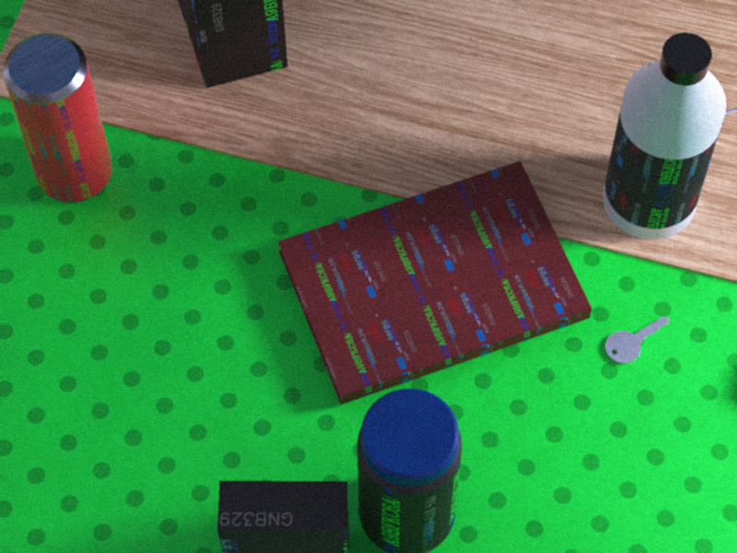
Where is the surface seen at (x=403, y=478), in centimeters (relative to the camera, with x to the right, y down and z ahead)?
(2.0, 11.4, 104.8)

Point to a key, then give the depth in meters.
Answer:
(630, 342), 1.229 meters

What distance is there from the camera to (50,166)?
1237 mm

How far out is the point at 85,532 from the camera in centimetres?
117.4

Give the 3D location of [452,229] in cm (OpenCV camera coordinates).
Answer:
(5.7, -3.1, 125.3)

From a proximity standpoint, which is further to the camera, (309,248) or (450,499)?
(309,248)

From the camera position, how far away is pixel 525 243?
1.247 metres

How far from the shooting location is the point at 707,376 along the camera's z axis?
48.06 inches

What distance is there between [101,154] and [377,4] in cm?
24.1

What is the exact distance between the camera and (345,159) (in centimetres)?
129.5

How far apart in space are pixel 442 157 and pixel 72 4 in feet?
0.976

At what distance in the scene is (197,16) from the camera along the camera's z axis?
124.4 centimetres

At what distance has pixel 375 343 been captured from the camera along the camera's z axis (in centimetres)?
121.4

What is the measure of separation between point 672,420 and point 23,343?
429 mm

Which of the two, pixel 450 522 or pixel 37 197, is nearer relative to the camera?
pixel 450 522

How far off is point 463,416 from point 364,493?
128 mm

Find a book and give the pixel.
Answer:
(432, 281)

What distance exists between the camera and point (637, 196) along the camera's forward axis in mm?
1222

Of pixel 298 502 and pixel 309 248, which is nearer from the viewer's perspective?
pixel 298 502
